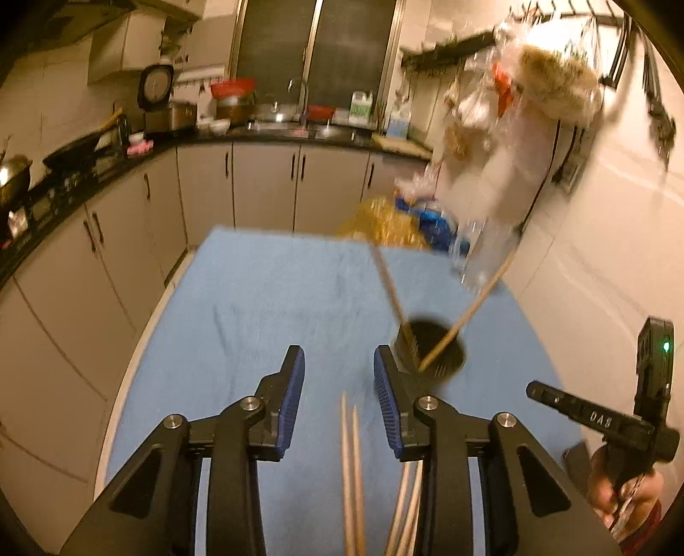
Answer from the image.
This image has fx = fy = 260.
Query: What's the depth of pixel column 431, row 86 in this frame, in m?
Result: 1.147 meters
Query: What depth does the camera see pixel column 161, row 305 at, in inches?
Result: 48.0 inches
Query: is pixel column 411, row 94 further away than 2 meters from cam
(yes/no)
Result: no
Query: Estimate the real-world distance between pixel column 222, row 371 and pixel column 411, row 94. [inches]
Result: 74.2 inches
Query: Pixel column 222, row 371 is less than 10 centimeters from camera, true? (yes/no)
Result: no
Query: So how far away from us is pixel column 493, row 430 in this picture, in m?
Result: 0.061 meters
